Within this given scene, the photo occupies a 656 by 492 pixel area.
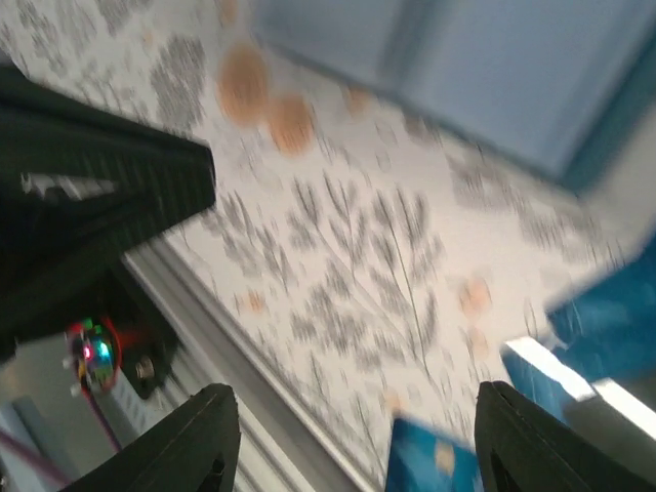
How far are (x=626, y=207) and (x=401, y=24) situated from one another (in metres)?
0.099

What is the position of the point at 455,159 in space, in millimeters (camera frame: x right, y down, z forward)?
(50, -34, 168)

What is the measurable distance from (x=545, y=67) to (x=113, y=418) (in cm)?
41.2

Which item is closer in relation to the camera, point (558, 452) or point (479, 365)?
point (558, 452)

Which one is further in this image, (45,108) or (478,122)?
(478,122)

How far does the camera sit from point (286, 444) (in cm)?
25.5

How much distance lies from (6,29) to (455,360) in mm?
492

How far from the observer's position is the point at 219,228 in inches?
10.51

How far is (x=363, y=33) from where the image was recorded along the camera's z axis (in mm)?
161

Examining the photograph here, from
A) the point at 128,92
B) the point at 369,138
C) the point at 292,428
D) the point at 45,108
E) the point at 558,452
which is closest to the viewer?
the point at 558,452

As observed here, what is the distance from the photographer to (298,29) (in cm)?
16.8

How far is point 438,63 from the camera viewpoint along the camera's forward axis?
6.08 inches

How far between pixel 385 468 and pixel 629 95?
186 millimetres

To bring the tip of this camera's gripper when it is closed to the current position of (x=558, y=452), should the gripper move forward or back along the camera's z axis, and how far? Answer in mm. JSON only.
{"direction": "back", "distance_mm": 35}

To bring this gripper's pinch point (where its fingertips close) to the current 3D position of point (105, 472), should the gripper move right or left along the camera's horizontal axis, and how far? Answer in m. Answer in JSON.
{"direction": "left", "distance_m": 0.037}

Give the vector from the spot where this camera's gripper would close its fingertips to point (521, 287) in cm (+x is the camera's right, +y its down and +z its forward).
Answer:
(6.4, -1.9, 6.4)

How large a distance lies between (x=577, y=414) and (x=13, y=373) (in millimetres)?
614

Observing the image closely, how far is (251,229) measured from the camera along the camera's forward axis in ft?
0.814

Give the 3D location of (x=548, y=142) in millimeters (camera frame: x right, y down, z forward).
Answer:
(70, -33, 135)

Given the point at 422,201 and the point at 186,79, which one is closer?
the point at 422,201

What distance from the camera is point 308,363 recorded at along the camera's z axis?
235mm

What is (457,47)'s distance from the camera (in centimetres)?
14.9

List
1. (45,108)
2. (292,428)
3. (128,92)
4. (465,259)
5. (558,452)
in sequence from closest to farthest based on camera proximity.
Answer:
(558,452), (45,108), (465,259), (292,428), (128,92)

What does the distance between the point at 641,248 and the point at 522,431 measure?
0.097m

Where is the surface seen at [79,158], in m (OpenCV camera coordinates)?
(-0.061, -0.021, 0.111)

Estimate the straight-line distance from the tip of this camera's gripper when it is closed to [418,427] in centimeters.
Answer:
11.7

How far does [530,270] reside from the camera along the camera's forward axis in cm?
15.6
